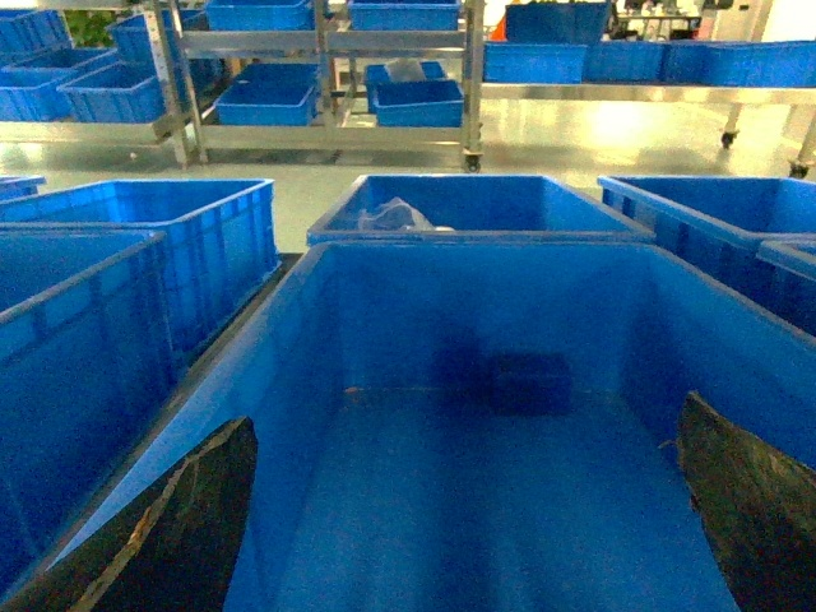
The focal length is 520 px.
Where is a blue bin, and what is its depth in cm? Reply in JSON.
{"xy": [531, 209], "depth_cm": 93.1}
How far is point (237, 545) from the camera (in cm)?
9.1
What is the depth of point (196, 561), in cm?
7.7
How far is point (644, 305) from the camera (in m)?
0.463
